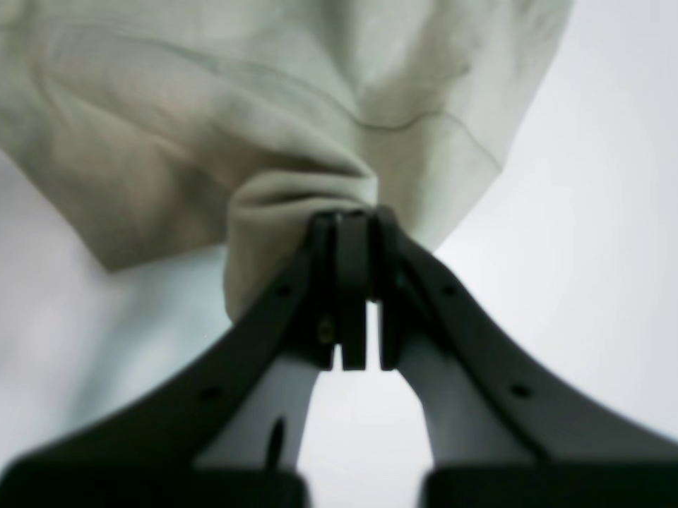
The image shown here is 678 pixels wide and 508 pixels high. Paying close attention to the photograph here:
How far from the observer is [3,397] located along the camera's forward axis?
0.155 m

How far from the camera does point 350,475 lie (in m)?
0.211

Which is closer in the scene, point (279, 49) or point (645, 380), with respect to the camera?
point (279, 49)

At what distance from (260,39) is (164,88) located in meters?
0.040

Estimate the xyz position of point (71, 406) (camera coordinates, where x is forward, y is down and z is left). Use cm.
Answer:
(16.3, 6.2, 10.7)

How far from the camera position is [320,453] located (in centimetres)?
20.2

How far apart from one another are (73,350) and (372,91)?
0.522 feet

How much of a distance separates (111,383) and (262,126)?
12.2 centimetres

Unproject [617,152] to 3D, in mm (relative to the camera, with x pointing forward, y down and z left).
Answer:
(241, -67, -183)

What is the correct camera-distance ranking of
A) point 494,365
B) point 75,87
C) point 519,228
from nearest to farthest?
point 494,365 → point 75,87 → point 519,228

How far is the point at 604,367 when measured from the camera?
10.48 inches

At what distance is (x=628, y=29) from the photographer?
0.755 feet

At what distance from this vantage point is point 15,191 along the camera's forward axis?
0.145 metres

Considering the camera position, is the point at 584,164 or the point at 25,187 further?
the point at 584,164

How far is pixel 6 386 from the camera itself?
155mm

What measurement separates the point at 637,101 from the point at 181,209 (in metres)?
0.285

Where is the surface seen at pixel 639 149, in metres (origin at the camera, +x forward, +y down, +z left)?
(0.247, -0.071, -0.204)

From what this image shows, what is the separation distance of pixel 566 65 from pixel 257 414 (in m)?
0.255

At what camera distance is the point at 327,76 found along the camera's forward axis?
153 millimetres

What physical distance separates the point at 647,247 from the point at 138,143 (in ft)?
1.046

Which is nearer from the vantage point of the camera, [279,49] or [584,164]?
[279,49]

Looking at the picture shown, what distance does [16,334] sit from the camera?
0.154m

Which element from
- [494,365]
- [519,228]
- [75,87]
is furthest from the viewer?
[519,228]
